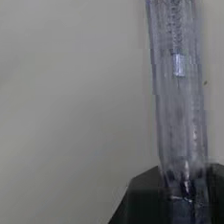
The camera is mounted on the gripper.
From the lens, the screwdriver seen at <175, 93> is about 10 cm away.
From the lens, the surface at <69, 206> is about 10 cm away.
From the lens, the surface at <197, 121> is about 10 cm away.
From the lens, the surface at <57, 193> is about 10 cm away.
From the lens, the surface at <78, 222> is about 10 cm away.
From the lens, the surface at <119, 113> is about 10 cm away.
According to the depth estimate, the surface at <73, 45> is 11 cm from the camera.
